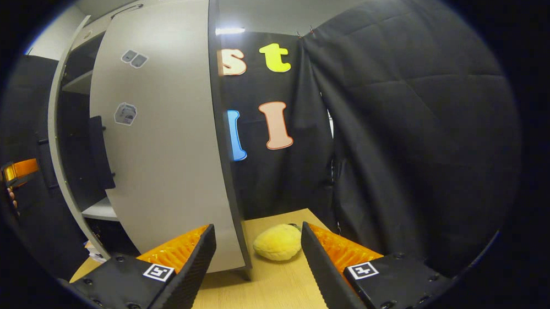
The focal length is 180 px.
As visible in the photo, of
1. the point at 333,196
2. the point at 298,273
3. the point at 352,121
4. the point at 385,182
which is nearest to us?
the point at 298,273

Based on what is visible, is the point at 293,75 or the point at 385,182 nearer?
the point at 385,182

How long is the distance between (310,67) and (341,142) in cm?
62.0

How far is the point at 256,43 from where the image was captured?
0.982 metres

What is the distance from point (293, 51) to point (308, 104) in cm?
49.5

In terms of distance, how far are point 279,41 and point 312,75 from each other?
390 mm

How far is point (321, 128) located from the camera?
1.073 m

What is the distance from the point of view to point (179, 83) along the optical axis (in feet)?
0.823

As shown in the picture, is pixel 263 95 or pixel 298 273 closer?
pixel 298 273

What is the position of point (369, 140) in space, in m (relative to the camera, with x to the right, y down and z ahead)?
(0.495, -0.081, 0.822)

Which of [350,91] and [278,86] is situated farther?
[278,86]

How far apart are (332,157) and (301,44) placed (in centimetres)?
98.8

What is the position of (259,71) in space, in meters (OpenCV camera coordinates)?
(-0.087, -0.576, 0.969)

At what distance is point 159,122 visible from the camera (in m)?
0.250

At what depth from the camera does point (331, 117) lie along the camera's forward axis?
1063 mm

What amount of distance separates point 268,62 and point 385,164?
96.5 cm

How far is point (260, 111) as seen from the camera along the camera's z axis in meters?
0.958

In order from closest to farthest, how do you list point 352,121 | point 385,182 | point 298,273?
point 298,273
point 385,182
point 352,121

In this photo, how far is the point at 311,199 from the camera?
1.111 m

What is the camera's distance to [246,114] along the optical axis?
3.023ft

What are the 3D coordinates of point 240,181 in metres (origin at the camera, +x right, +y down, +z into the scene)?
(-0.182, 0.165, 0.911)

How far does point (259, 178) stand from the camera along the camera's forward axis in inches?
38.19

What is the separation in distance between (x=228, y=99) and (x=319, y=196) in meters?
0.877
